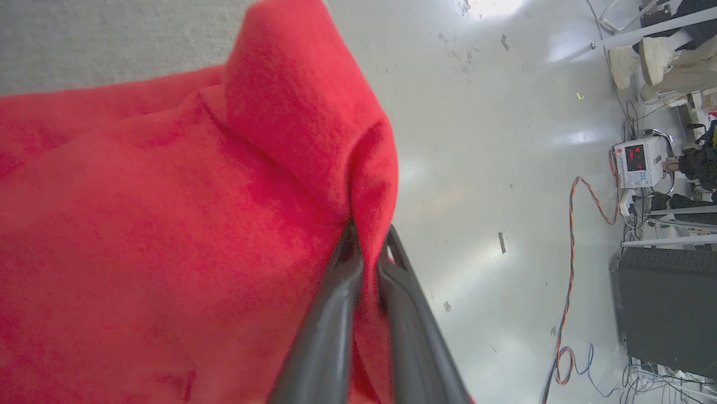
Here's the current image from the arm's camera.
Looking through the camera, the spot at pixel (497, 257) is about 424 millimeters away.
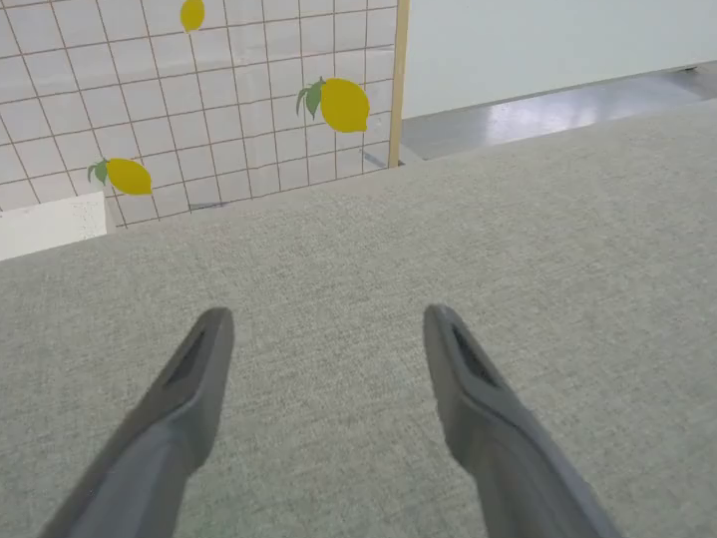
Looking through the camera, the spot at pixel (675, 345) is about 159 millimeters away.
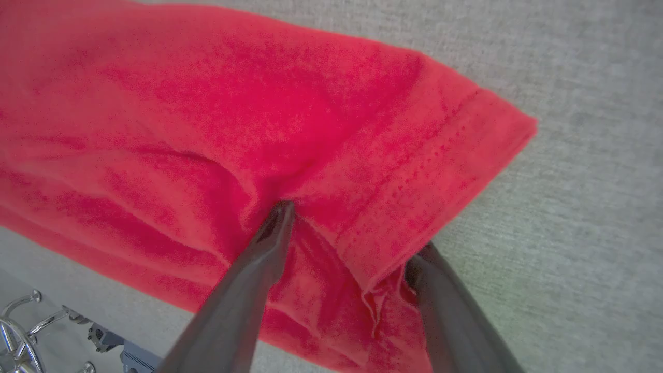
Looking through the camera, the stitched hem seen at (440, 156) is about 79 millimeters away.
